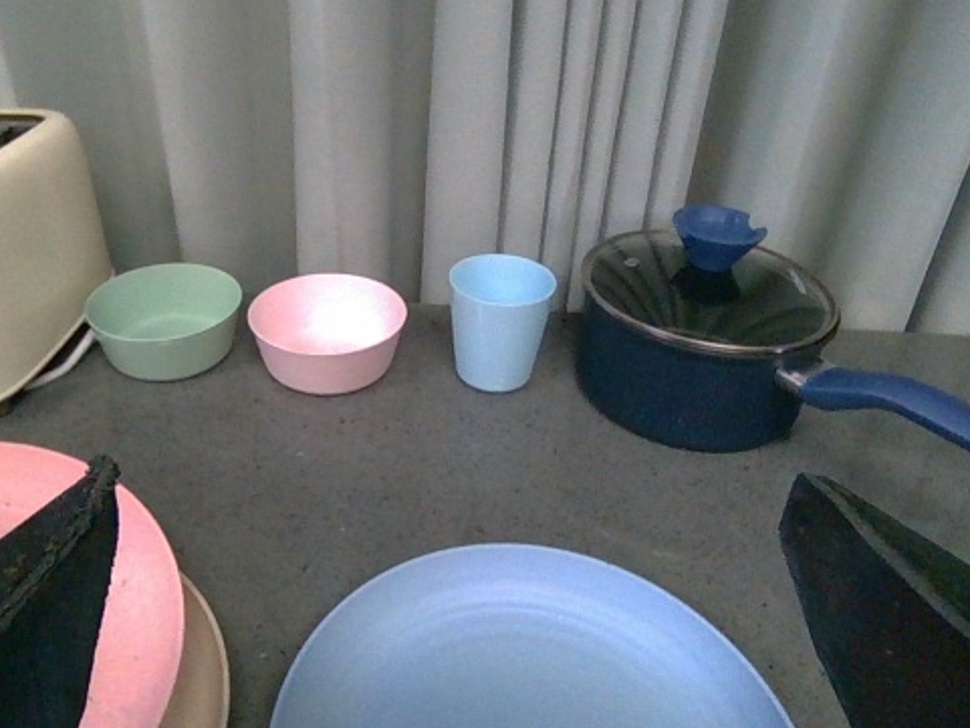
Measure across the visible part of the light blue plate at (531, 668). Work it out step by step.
Real size ≈ 20.6 cm
Edges: (293, 667), (751, 667)
Apparent size = 751 − 293 = 458 px
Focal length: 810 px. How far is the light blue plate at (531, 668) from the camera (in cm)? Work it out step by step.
Distance from the camera = focal length × real size / apparent size = 810 × 20.6 / 458 = 36.4 cm
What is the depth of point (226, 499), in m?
0.49
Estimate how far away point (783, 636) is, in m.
0.41
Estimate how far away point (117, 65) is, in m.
0.64
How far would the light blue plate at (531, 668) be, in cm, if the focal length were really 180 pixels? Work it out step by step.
Distance from the camera = focal length × real size / apparent size = 180 × 20.6 / 458 = 8.1 cm
